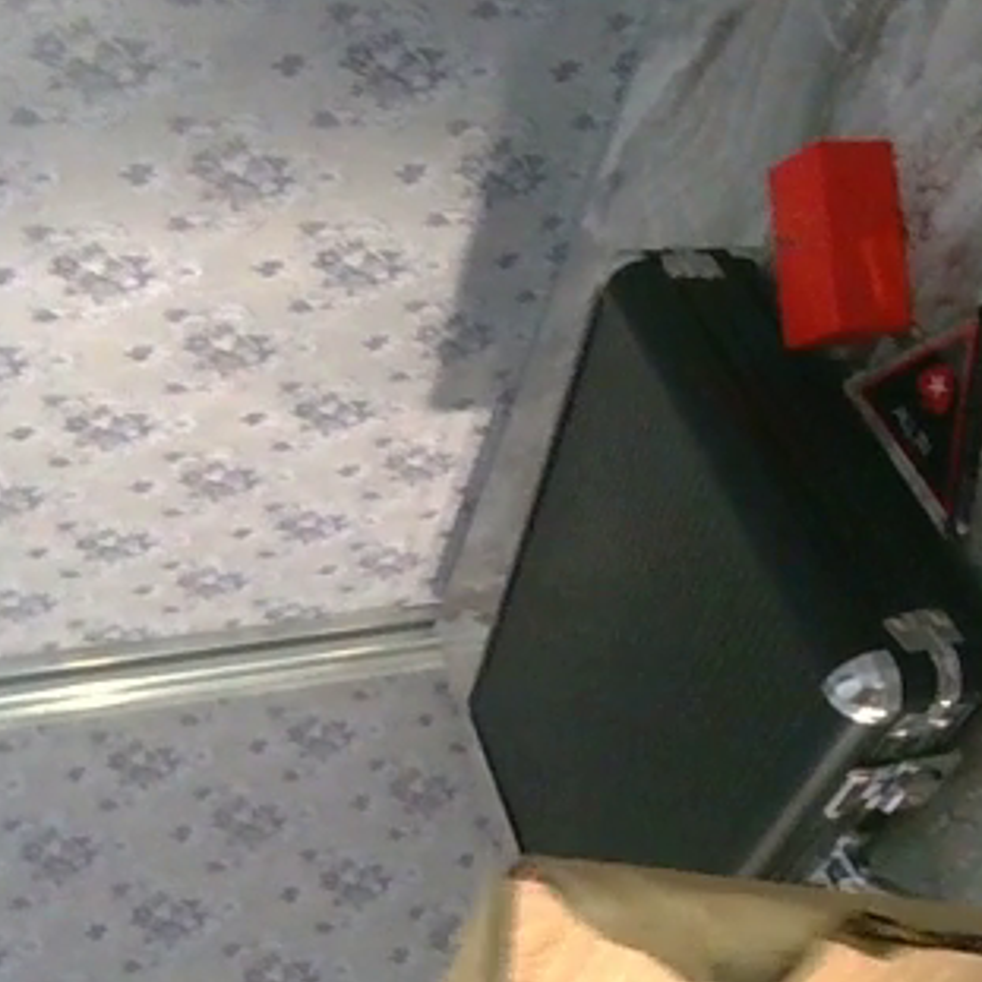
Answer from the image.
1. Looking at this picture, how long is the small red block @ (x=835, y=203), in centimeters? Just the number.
6.4
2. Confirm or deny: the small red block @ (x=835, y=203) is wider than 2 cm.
Yes
